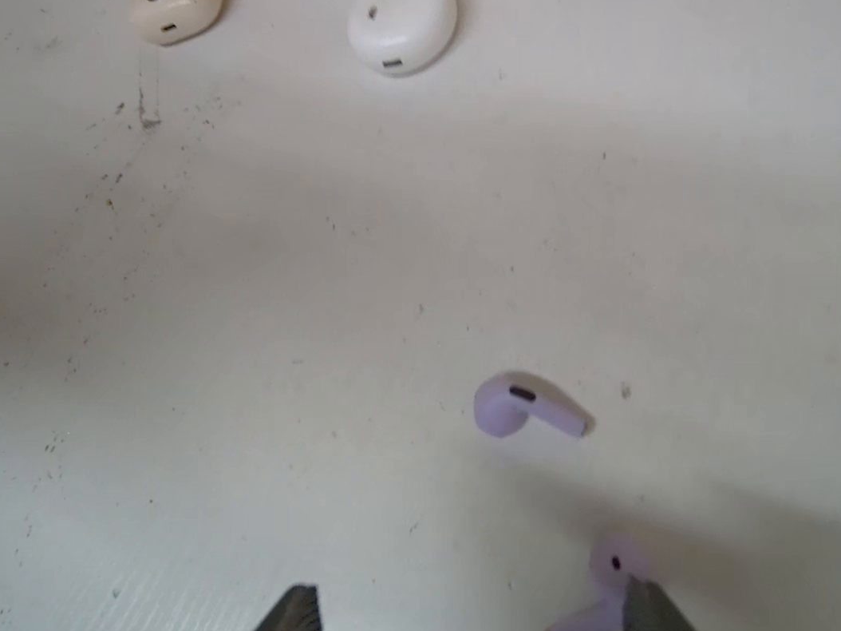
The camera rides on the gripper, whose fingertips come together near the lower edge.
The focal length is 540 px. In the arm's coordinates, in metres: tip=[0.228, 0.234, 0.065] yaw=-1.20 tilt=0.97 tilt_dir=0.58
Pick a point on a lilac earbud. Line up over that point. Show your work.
Lilac earbud: pixel (621, 563)
Going straight down, the gripper lands at: (528, 616)
Error right in the picture: about 0.025 m
Error up in the picture: about 0.012 m
Picture right, in the arm's axes = (cos(yaw), sin(yaw)) = (cos(-1.20), sin(-1.20)) = (0.362, -0.932)
Picture up, in the arm's axes = (-sin(yaw), cos(yaw)) = (0.932, 0.362)
Move = error right * picture right + error up * picture up = 0.025 * (0.362, -0.932) + 0.012 * (0.932, 0.362) = (0.020, -0.019) m
New position = tip + move = (0.228, 0.234) + (0.020, -0.019) = (0.248, 0.215) m
Distance to move = sqrt(0.020^2 + (-0.019)^2) = 0.028 m
Already lined up (within 0.02 m)? 0.028 >= 0.02, so no
